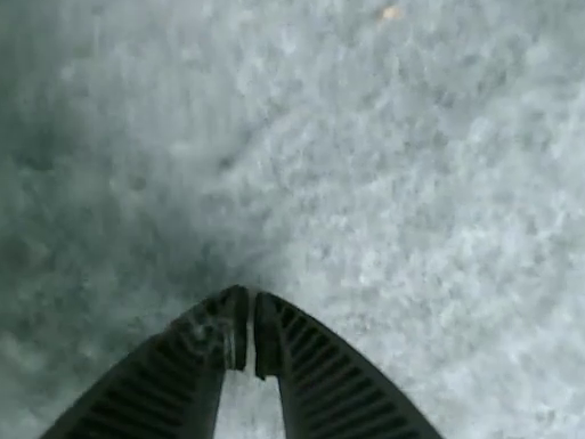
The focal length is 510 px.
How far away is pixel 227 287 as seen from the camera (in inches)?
4.85

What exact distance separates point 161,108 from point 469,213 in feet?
0.259

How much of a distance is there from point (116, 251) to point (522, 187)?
0.100 meters

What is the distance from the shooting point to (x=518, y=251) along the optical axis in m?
0.125

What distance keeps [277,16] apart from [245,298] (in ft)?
0.222

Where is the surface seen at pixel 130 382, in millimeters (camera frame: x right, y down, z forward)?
(-29, 29, 92)

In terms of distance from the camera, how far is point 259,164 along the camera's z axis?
0.410 feet

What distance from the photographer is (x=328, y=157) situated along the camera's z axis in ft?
0.409

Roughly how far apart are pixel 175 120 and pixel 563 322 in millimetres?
106

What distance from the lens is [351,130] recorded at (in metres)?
0.124

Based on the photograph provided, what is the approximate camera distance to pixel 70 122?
0.125 m

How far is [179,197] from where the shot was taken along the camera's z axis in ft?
0.411

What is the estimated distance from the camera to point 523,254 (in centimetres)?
12.5

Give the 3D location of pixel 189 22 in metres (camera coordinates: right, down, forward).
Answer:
(-0.025, -0.048, 0.123)

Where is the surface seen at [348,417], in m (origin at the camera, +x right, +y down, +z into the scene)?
(0.009, 0.033, 0.088)

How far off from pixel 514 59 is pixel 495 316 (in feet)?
0.202

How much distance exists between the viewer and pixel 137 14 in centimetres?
12.3

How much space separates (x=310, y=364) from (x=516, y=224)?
62 mm
